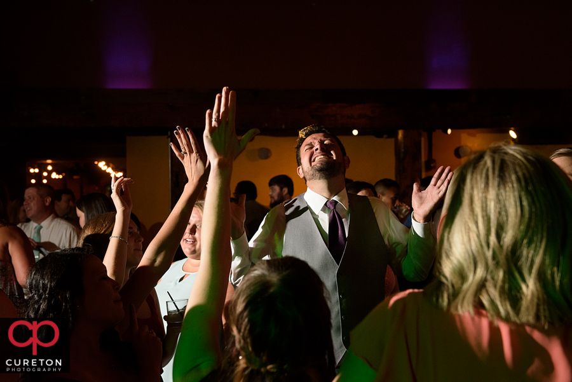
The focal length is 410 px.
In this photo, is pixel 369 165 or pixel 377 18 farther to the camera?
pixel 369 165

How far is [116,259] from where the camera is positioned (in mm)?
1358

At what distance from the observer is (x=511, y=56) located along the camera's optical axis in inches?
154

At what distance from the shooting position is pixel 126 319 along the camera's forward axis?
4.09 ft

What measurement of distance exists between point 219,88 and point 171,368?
347 cm

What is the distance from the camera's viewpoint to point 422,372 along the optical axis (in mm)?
640

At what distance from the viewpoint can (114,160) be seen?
7.57 meters

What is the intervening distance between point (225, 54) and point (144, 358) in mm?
3302

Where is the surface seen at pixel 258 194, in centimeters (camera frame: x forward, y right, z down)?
(619, -41, 6)

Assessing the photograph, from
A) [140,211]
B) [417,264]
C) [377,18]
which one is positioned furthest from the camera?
[140,211]

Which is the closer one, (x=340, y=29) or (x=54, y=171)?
(x=340, y=29)

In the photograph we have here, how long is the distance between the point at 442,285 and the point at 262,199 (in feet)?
18.3

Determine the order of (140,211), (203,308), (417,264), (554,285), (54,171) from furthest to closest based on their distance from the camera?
(54,171)
(140,211)
(417,264)
(203,308)
(554,285)

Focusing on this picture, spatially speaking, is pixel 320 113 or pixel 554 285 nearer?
pixel 554 285

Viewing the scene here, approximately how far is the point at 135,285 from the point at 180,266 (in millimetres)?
696

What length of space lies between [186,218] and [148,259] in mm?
167

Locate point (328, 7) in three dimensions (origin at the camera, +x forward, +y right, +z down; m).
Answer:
(3.27, 0.34, -1.46)

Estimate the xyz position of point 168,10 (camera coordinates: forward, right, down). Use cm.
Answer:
(322, -92, -141)

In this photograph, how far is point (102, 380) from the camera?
1011mm

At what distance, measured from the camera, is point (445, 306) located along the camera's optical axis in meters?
0.65

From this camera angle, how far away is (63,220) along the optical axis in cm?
318

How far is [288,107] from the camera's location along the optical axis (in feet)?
14.0

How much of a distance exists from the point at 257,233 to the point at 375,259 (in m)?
0.50
